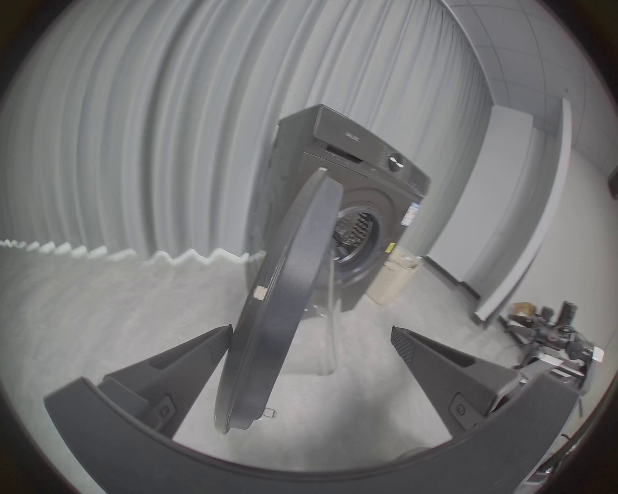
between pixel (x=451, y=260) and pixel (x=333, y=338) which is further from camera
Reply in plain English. Pixel (x=451, y=260), by depth.
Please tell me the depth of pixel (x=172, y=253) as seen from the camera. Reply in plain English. That's 80.1 centimetres.
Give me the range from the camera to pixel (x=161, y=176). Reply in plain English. Its depth is about 59.7 centimetres.
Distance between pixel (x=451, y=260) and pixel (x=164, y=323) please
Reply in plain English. It comes to 319.7 centimetres.
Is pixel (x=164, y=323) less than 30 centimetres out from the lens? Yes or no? No
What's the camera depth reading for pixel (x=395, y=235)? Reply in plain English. Roughly 69.7 centimetres.
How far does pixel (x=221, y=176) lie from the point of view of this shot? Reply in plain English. Looks like 75.9 centimetres.
